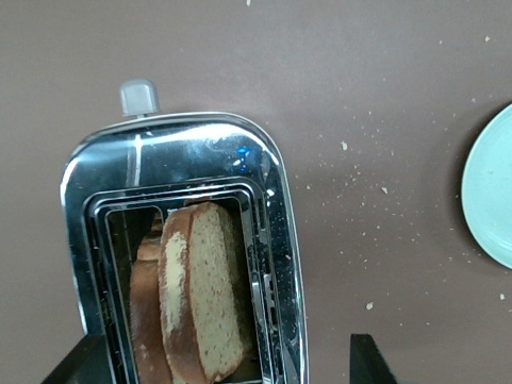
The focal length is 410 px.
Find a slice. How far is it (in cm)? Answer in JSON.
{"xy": [205, 304], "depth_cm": 23.7}
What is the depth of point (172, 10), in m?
0.418
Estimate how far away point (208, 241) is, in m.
0.249
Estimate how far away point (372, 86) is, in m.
0.429
